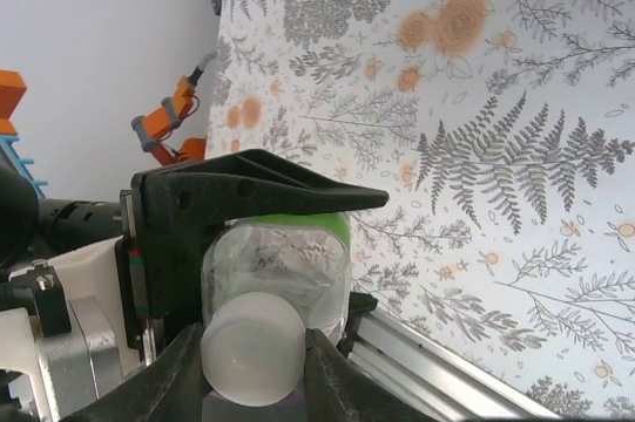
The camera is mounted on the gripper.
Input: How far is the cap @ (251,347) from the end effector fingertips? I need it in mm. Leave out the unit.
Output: 14
